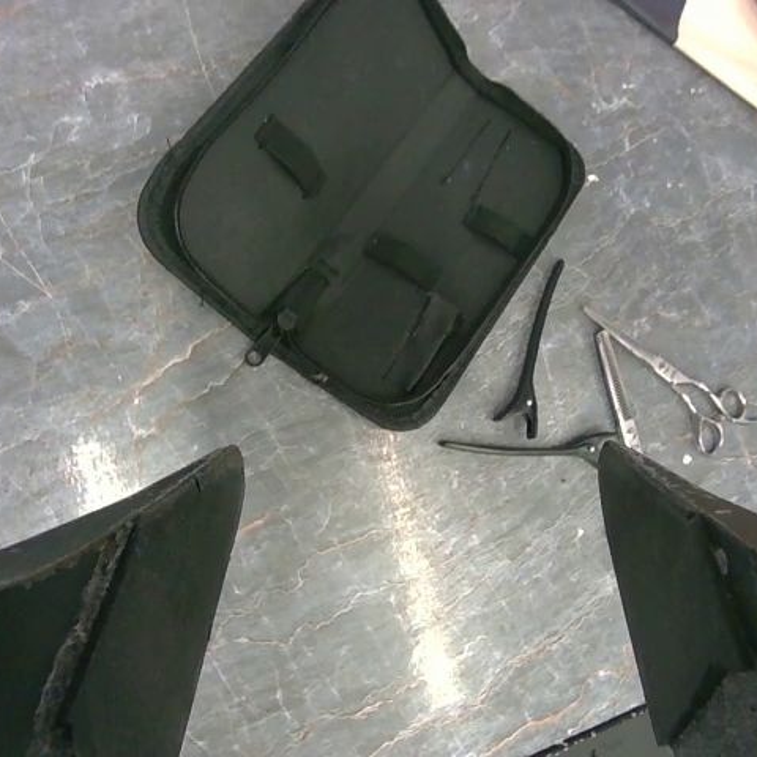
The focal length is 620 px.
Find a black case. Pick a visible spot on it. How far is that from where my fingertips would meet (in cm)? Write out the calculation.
Where the fingertips would meet: at (420, 458), depth ≈ 14.9 cm
Black case: at (366, 196), depth ≈ 35.5 cm
Ahead = object depth − fingertip depth = 35.5 − 14.9 = 20.6 cm
Right of the fingertips ≈ -3.3 cm
Down from the fingertips ≈ -12.5 cm
Straight-line distance = √(ahead² + right² + down²) = √(20.6² + (-3.3)² + (-12.5)²) = 24.3 cm
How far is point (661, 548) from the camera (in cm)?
11.0
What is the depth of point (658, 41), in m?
0.438
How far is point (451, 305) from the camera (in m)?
0.355
